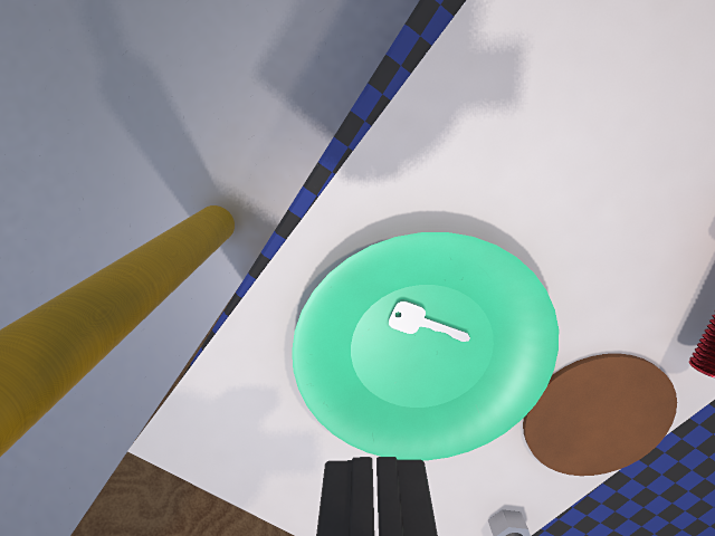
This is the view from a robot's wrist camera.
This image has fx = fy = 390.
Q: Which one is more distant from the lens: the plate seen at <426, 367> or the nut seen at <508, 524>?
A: nut
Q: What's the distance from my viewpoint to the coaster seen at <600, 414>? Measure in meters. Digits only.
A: 0.256
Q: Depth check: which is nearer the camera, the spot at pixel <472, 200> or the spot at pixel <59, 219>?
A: spot at pixel <472, 200>
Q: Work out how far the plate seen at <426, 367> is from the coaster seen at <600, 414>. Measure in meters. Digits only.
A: 0.124
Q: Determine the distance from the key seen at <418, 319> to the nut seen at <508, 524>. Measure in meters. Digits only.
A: 0.181
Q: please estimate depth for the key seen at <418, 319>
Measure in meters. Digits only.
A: 0.225
